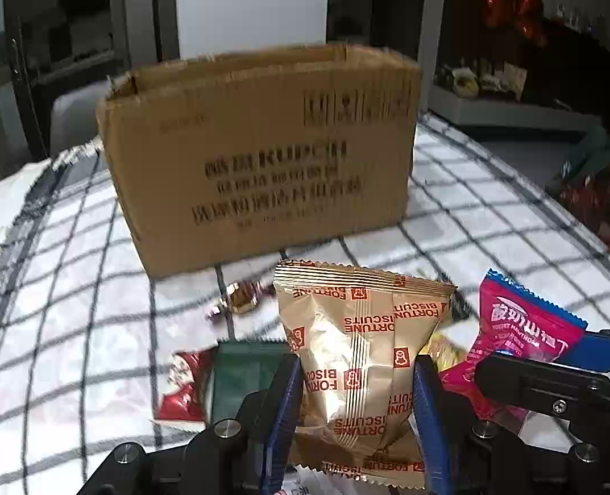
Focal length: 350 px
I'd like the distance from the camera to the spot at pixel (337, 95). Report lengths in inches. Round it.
around 9 inches

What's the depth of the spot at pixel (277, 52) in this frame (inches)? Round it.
around 12 inches

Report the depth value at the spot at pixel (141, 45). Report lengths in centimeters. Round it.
around 120 centimeters

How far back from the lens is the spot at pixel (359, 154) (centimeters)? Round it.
around 26 centimeters

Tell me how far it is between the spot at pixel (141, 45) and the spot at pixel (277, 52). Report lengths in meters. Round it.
around 1.30 meters

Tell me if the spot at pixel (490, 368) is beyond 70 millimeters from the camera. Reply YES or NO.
YES

